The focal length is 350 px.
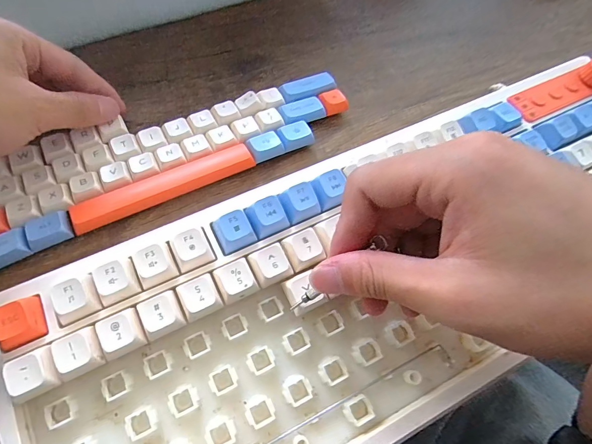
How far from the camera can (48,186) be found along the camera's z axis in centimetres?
19.7

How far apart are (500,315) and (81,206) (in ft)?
0.677

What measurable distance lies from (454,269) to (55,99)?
20.7 cm

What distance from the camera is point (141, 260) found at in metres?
0.157

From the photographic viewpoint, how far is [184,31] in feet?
0.938

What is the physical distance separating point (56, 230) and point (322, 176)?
15.0cm

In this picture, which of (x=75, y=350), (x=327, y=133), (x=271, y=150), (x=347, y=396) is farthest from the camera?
(x=327, y=133)

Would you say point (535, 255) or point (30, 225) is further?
point (30, 225)

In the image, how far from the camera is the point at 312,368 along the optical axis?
0.168 m

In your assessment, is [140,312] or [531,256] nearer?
[531,256]

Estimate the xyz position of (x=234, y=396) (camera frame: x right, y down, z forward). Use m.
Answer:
(-0.029, 0.079, 0.158)

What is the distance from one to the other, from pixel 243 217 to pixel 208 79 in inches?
5.82

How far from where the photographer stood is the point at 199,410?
153 mm

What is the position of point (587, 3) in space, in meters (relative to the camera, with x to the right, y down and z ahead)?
(0.279, -0.211, 0.367)

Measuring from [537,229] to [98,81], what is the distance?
0.787ft

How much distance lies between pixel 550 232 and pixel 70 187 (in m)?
0.227

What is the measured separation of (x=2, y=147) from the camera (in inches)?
6.23

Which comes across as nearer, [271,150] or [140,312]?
[140,312]

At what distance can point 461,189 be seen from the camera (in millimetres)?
116

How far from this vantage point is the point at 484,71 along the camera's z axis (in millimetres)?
304

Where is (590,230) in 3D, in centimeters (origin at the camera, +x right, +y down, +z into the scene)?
(8.0, 0.2, 10.4)

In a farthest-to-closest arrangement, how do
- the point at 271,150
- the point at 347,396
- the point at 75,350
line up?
1. the point at 271,150
2. the point at 347,396
3. the point at 75,350

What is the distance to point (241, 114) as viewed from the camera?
24.1 centimetres
